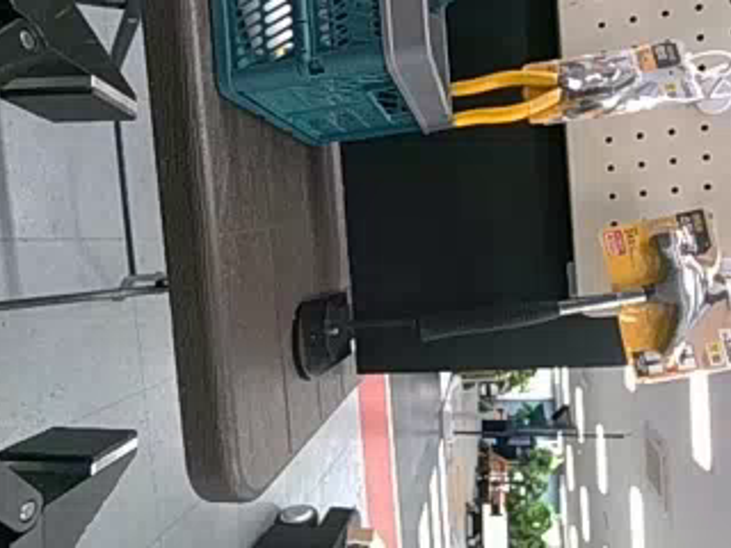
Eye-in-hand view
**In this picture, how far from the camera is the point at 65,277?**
106.8 cm

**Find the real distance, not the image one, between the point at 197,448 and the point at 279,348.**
11.5 cm

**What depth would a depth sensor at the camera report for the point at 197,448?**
35.8 cm

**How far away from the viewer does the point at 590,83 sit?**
42.7 cm

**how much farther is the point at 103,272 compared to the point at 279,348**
72.5 cm

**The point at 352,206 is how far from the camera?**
61.8 cm

